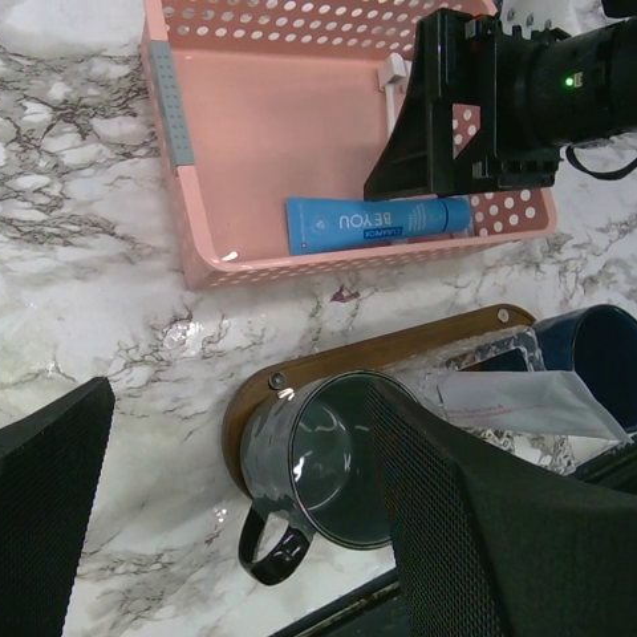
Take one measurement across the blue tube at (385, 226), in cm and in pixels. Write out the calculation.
Actual size ≈ 15.1 cm
Edge pixels: (288, 226), (469, 226)
Size in pixels = 469 - 288 = 181 px
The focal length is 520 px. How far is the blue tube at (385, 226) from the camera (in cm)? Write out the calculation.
Distance from the camera = focal length · actual size / size in pixels = 520 · 15.1 / 181 = 43.4 cm
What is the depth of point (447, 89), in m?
0.30
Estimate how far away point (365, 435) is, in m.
0.34
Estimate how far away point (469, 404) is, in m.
0.28
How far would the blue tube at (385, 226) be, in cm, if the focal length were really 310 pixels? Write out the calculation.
Distance from the camera = focal length · actual size / size in pixels = 310 · 15.1 / 181 = 25.9 cm
